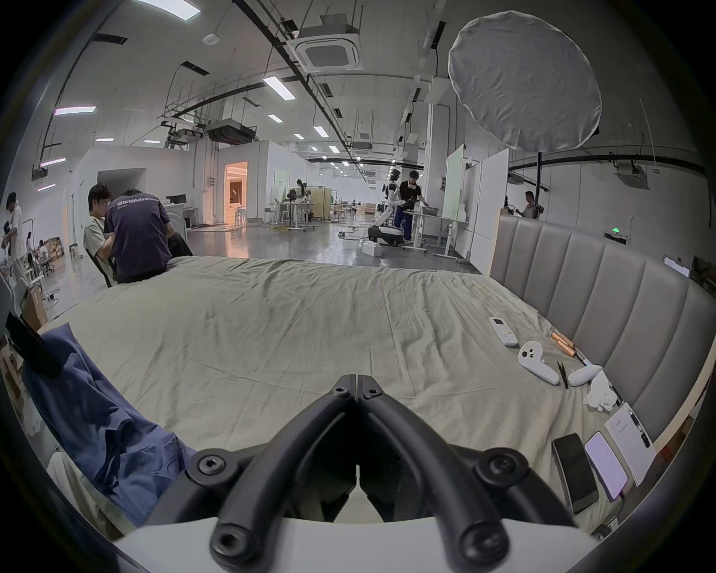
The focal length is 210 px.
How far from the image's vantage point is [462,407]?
0.991ft

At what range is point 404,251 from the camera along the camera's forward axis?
12.420ft

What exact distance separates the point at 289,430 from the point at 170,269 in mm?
1239

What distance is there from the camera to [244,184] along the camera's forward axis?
19.620ft

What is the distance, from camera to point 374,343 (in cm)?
47.0

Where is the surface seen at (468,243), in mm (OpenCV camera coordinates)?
(1892, -740, 3276)

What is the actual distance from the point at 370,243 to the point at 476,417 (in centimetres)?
318.9

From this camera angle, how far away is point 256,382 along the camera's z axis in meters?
0.323

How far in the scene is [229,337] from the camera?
426 mm

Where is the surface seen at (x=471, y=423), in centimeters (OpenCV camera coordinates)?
(18.5, 22.3, 26.9)

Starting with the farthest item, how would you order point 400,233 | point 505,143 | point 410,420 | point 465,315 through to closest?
point 400,233 → point 505,143 → point 465,315 → point 410,420

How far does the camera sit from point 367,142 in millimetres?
6202

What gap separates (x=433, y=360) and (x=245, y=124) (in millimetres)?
8132

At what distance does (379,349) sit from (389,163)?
7.015 m

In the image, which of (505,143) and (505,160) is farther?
(505,160)

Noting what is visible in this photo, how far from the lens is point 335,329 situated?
0.507m

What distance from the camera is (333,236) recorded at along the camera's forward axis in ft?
15.746

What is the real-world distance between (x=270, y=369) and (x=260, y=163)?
24.145 feet

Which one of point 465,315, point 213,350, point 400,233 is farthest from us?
point 400,233

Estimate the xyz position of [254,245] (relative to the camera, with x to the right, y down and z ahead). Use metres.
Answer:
(-2.042, -0.813, 3.809)

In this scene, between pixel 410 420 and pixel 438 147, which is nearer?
pixel 410 420

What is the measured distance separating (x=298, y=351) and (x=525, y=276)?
89.0 centimetres

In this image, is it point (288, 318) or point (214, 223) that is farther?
point (214, 223)
